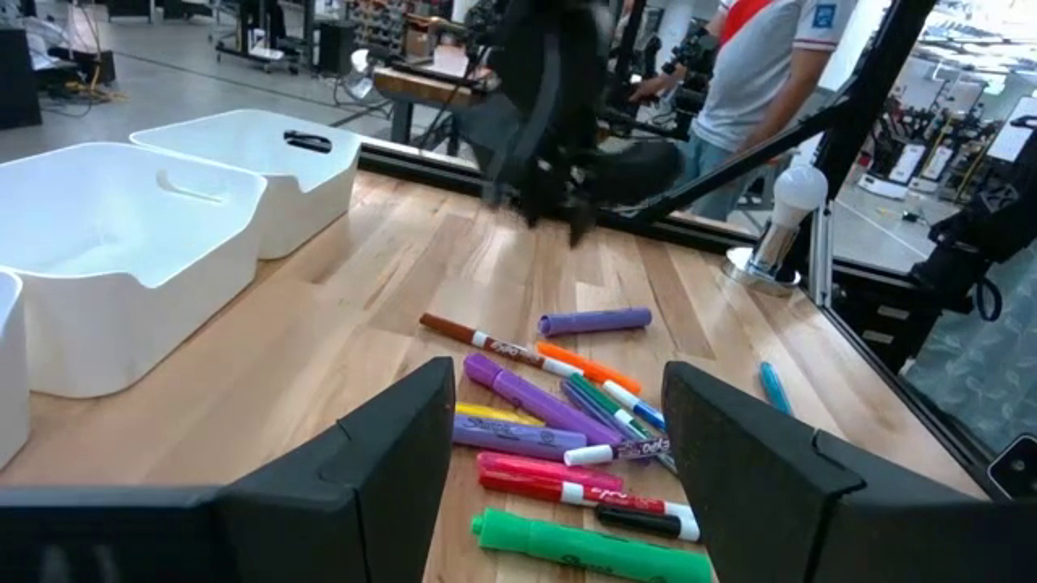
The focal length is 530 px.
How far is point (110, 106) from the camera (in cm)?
328.6
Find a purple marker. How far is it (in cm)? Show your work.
Position in the image: (483, 371)
Edge pixels: (464, 361), (607, 443)
Apparent size = sqrt((607 - 464)**2 + (443 - 361)**2) = 165 px
True size ~ 11.4 cm
Distance = focal length * true size / apparent size = 530 * 11.4 / 165 = 36.6 cm
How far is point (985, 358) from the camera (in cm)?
210.3
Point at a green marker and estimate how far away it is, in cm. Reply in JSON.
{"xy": [595, 551], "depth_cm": 25.5}
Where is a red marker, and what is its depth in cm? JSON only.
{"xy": [545, 488], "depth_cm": 28.9}
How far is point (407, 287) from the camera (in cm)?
47.6
